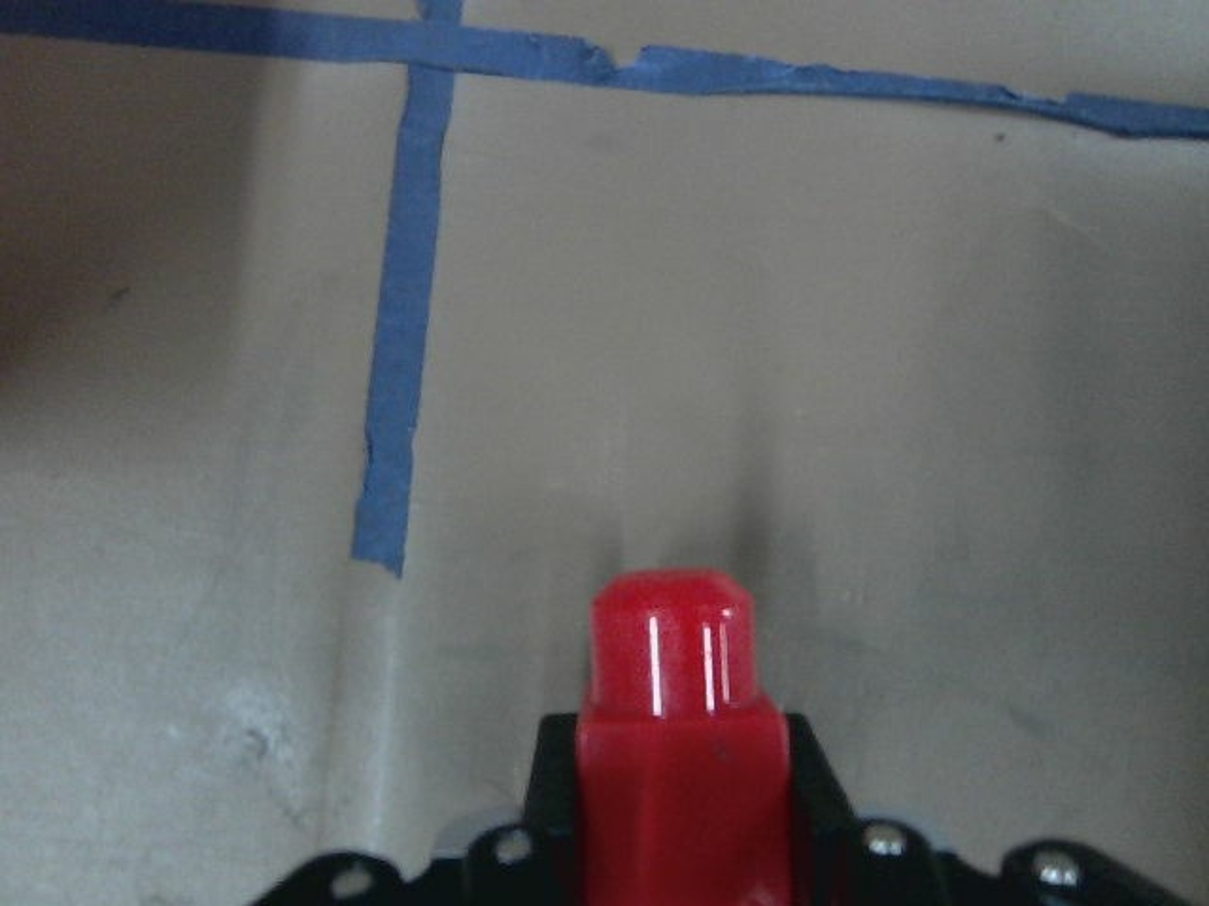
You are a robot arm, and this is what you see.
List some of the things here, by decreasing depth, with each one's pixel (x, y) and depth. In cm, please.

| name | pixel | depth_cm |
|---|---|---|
| blue tape | [444, 44] | 18.0 |
| blue tape | [393, 399] | 17.5 |

